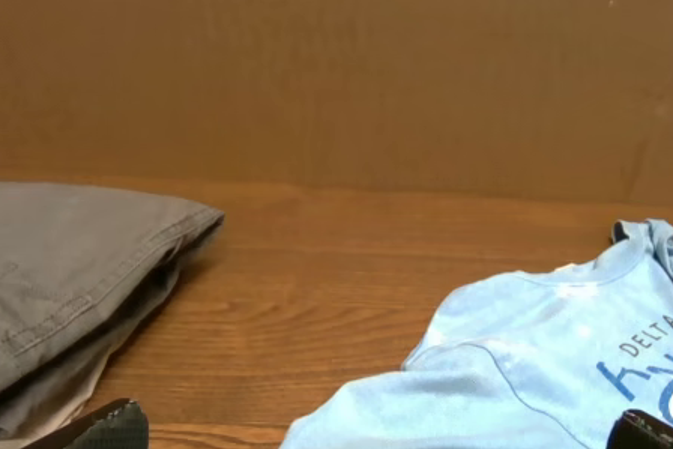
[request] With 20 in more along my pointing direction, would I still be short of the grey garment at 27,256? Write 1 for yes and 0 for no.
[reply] 0
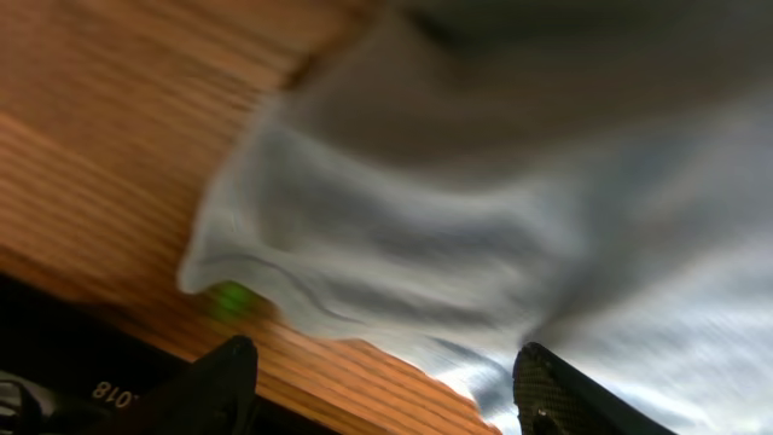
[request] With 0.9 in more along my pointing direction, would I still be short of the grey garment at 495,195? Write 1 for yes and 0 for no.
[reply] 0
